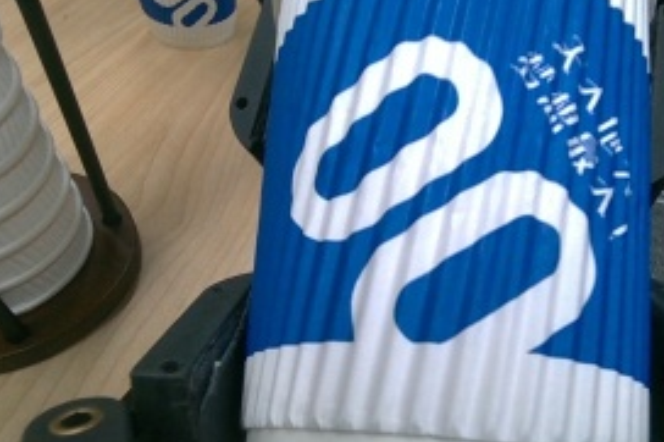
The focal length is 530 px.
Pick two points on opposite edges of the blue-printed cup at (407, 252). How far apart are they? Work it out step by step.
Actual size ≈ 5.2 cm
Endpoints: (257, 252), (648, 252)
Size in the image = 648 − 257 = 391 px
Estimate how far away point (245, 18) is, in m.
0.385
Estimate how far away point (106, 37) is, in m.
0.350
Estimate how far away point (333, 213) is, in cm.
6.5
